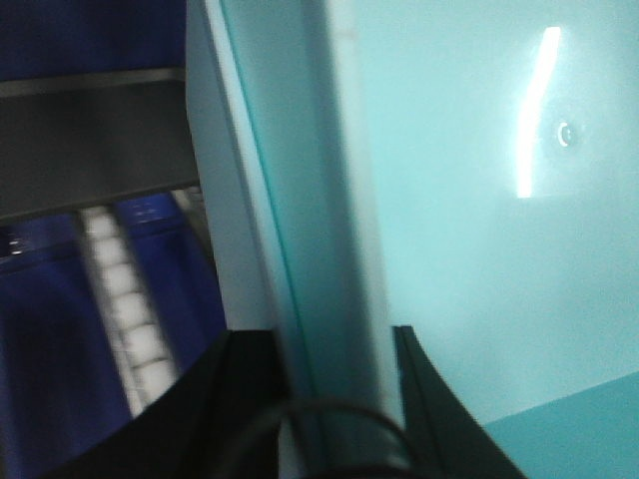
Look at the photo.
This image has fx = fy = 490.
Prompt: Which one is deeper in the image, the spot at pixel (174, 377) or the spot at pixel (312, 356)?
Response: the spot at pixel (174, 377)

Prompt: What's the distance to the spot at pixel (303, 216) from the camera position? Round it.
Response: 9 centimetres

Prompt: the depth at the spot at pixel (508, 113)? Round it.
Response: 21 centimetres

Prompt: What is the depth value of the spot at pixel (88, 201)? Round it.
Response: 46 centimetres

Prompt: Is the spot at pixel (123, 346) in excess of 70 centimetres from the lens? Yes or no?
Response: no

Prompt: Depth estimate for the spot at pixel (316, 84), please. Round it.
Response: 8 centimetres

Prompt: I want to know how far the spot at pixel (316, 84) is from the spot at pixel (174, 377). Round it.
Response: 36 centimetres

